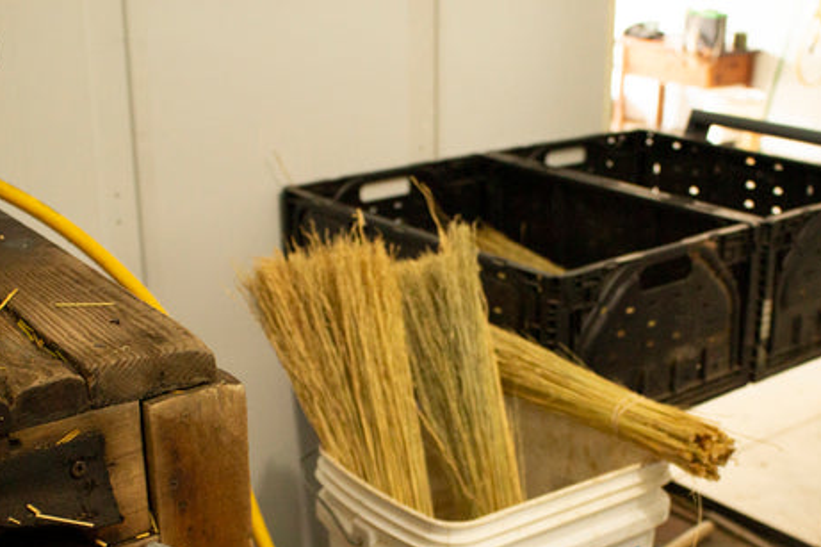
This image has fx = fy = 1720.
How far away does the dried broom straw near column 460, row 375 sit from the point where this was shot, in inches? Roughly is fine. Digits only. 74
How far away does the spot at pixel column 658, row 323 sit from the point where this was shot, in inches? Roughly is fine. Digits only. 79
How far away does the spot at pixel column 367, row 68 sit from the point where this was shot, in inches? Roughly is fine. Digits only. 88
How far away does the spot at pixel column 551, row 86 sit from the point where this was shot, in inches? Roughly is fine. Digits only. 97
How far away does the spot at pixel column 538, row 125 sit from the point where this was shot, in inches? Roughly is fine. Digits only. 97
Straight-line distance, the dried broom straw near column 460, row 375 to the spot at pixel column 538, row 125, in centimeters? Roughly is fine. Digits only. 69
